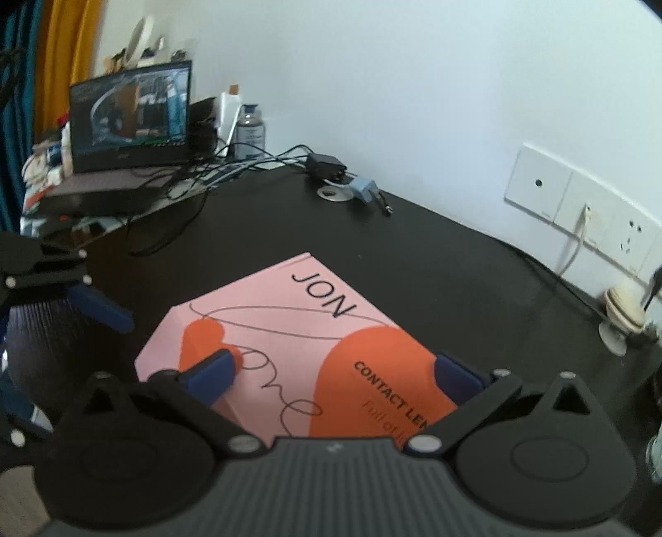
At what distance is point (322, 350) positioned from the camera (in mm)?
167

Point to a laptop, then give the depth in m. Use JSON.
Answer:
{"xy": [128, 120], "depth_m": 0.505}

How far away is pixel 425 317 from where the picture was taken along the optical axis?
28.6cm

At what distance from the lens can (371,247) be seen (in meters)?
0.37

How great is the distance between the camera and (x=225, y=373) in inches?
4.58

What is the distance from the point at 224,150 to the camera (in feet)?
2.21

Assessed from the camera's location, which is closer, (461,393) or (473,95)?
(461,393)

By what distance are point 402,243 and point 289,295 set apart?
0.760 ft

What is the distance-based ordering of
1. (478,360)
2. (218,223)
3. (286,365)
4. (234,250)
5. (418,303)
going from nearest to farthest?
(286,365)
(478,360)
(418,303)
(234,250)
(218,223)

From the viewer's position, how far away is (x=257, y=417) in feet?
0.41

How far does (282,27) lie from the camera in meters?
0.49

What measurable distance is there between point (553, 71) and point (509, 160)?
16.4cm

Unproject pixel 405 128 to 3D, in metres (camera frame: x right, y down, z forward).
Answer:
(0.123, -0.255, 0.459)

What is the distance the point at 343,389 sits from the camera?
14.8cm

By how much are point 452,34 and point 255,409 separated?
0.53m

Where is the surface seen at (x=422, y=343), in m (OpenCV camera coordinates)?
(0.080, 0.057, 0.260)

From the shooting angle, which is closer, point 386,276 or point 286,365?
point 286,365
